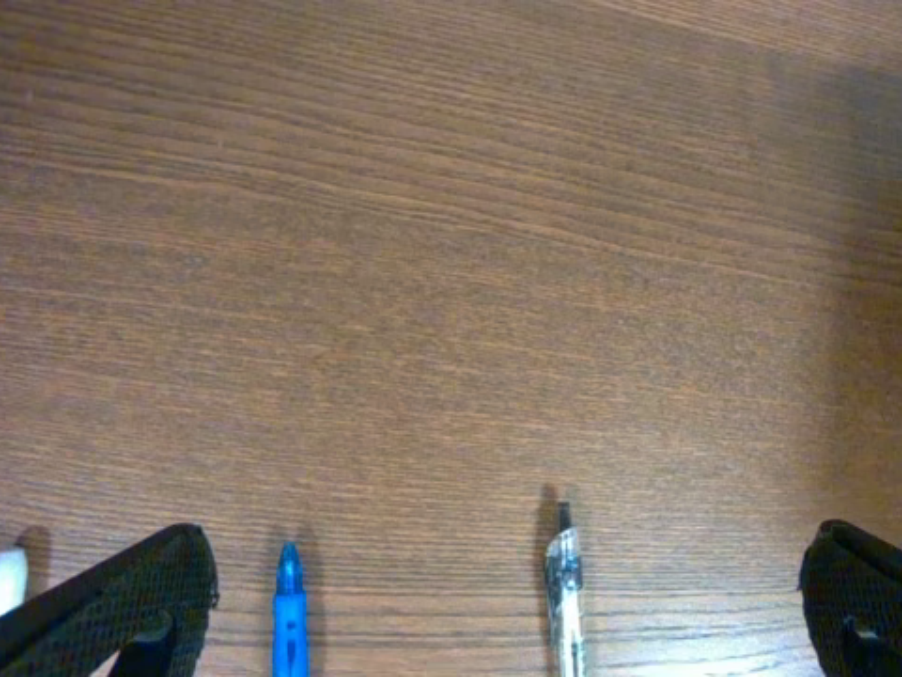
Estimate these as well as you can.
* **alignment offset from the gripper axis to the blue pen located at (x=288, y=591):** 3.2 inches to the left, 4.0 inches down
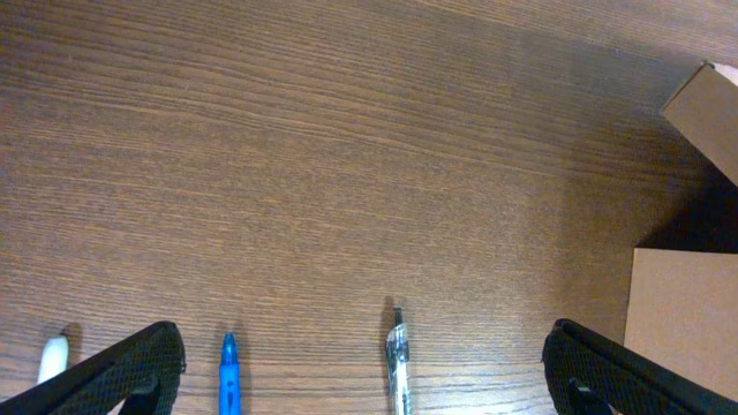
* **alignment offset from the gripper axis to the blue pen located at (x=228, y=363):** 3.2 inches to the left, 4.0 inches down
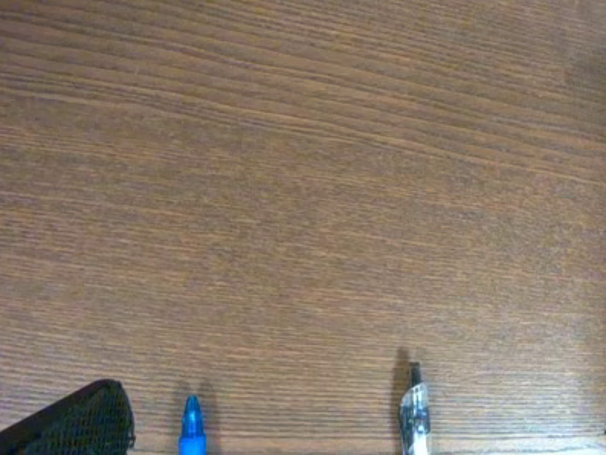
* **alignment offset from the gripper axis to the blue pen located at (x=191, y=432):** 3.2 inches to the left, 4.0 inches down
